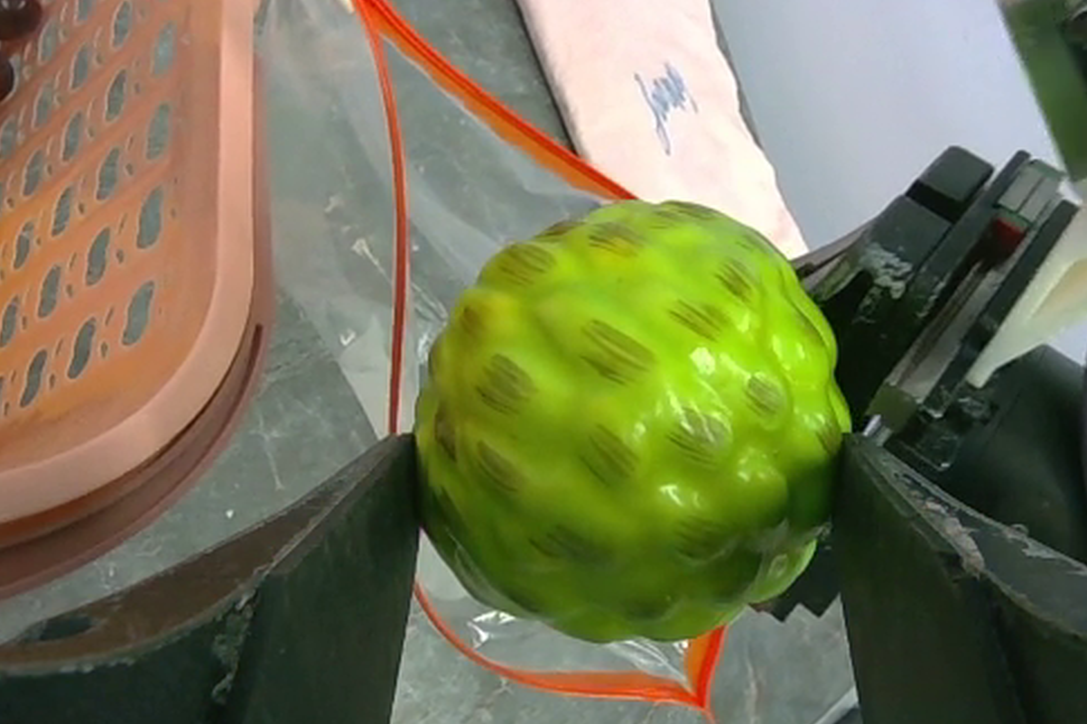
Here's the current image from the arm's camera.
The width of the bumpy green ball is 6.7 centimetres.
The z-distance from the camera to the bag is 44.9 centimetres.
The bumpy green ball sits 12.0 centimetres from the camera.
